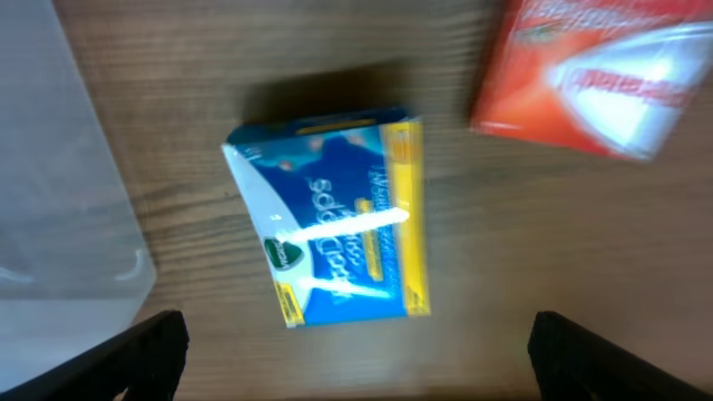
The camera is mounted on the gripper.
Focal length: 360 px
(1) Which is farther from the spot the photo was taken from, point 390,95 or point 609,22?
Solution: point 390,95
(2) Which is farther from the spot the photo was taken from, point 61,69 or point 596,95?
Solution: point 61,69
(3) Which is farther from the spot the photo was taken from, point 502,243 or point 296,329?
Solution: point 296,329
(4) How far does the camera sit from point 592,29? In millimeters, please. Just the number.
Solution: 128
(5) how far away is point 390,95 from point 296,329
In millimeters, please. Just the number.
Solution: 170
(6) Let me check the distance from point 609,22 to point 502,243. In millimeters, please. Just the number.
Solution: 126
